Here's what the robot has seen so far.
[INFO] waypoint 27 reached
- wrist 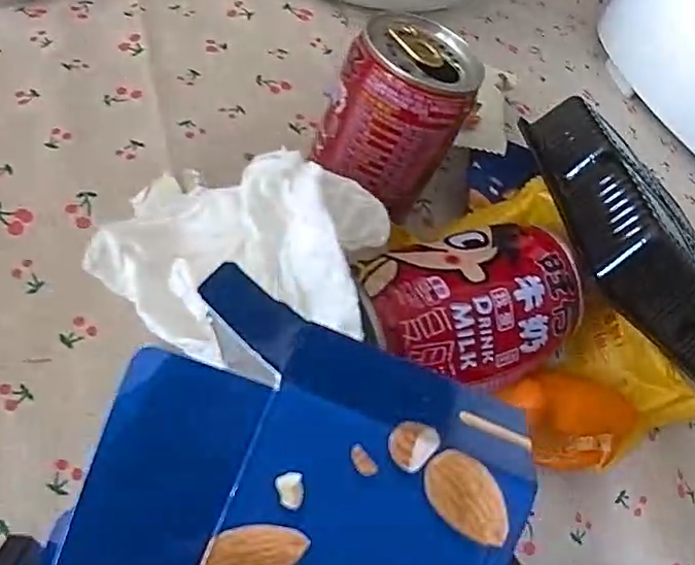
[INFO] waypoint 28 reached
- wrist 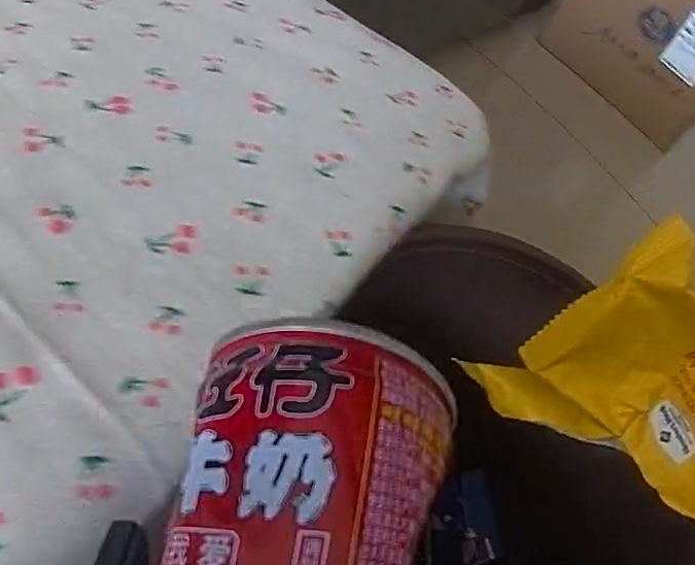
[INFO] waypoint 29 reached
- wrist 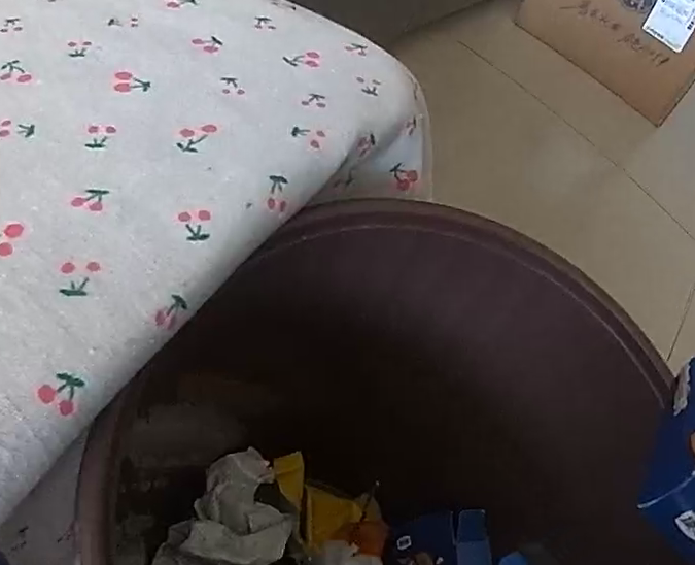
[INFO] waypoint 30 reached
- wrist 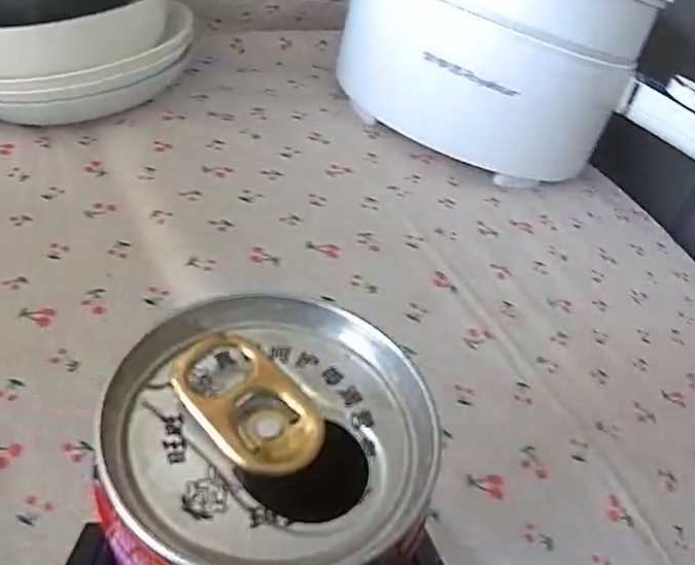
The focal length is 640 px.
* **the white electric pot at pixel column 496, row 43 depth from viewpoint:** 37.4 cm
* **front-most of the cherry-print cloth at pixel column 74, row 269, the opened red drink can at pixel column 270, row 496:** the opened red drink can
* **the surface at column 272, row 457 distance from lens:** 8.3 cm
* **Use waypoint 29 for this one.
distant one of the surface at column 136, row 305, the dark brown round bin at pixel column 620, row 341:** the dark brown round bin at pixel column 620, row 341
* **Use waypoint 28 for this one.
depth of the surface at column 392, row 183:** 26.1 cm
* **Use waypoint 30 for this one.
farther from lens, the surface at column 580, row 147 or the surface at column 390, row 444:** the surface at column 580, row 147
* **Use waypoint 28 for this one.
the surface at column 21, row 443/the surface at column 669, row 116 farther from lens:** the surface at column 669, row 116
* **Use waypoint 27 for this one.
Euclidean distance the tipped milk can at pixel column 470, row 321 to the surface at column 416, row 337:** 2.0 cm
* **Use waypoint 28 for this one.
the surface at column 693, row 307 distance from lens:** 18.0 cm
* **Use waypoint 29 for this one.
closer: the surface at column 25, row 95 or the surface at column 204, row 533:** the surface at column 25, row 95
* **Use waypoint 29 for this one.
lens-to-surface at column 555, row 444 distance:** 31.5 cm
